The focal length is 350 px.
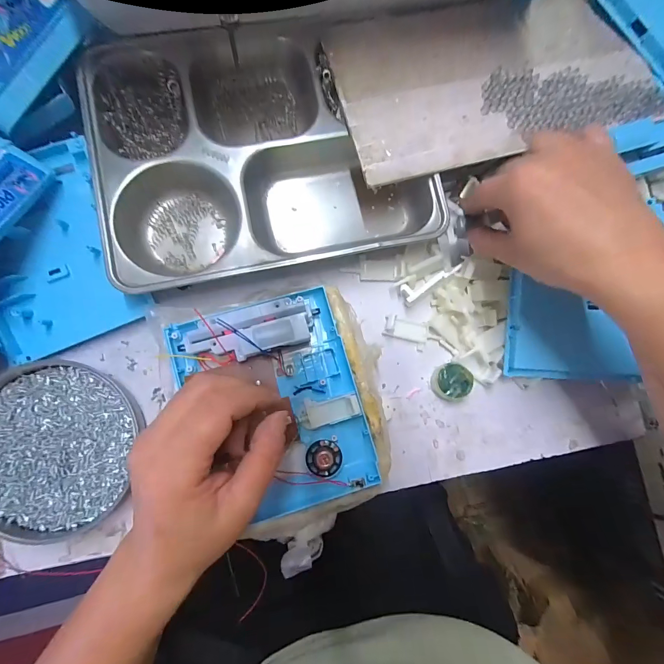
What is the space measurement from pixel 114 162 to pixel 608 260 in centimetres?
36.4

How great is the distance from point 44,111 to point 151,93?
84 millimetres

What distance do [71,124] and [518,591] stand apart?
82.8 centimetres

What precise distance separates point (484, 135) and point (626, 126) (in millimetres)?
136

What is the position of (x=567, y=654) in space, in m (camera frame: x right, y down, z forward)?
(0.305, 0.417, 0.447)

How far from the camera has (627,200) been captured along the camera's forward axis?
20.8 centimetres

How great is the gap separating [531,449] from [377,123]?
32.3 centimetres

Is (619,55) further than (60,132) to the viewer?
Yes

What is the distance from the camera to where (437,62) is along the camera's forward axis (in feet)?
1.075

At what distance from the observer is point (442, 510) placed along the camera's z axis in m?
0.391

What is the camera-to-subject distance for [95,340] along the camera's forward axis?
313 mm

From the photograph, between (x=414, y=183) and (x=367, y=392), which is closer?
(x=367, y=392)

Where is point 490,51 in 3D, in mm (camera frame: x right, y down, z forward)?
(144, -255, 332)

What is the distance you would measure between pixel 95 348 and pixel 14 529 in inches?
5.97

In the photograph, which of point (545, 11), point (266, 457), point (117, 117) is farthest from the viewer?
point (545, 11)

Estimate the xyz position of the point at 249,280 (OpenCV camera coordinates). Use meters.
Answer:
(-0.076, -0.047, 0.325)

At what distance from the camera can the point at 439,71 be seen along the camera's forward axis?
0.326m

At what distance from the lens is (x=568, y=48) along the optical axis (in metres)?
0.336

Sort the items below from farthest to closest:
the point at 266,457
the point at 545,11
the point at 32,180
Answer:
the point at 545,11 > the point at 32,180 > the point at 266,457

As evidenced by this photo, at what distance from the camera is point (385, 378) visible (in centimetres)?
32.7

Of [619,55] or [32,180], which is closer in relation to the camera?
[32,180]

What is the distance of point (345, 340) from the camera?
0.946 feet

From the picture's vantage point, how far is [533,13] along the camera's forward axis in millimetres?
347
